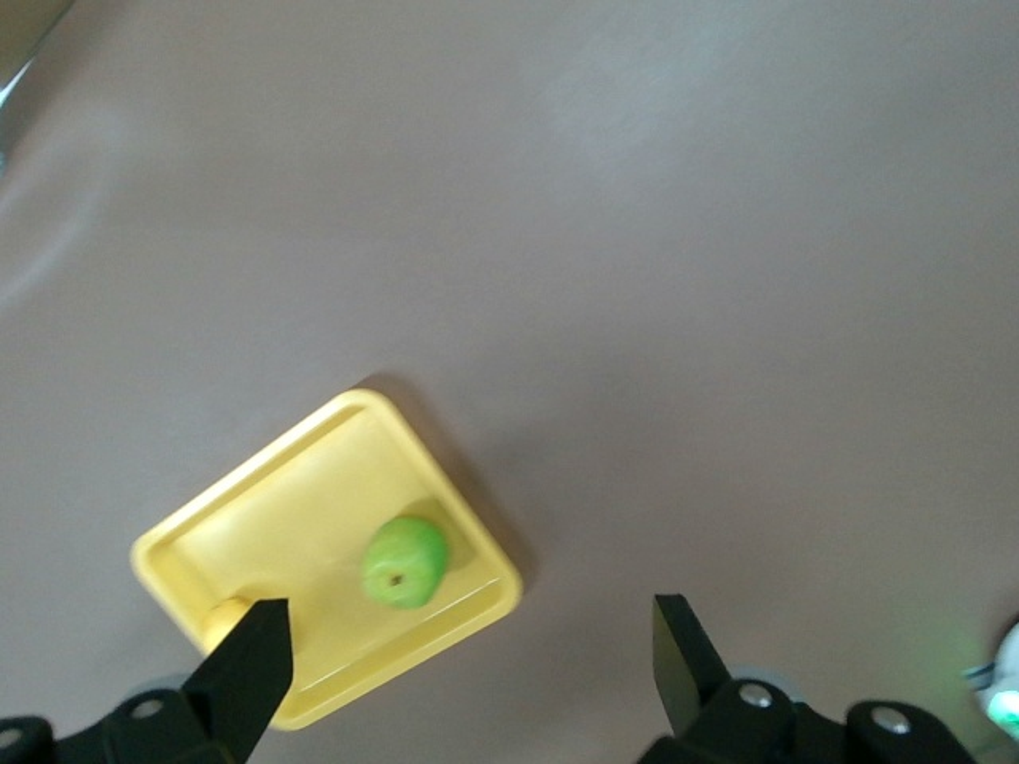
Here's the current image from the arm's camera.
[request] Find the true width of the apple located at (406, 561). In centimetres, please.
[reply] 7.2 centimetres or so.
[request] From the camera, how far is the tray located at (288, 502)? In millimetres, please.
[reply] The camera is 616 millimetres from the tray located at (288, 502).
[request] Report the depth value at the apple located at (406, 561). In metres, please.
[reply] That's 0.545 metres.
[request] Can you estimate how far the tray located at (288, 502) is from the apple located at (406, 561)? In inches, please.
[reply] Estimated: 6.0 inches.
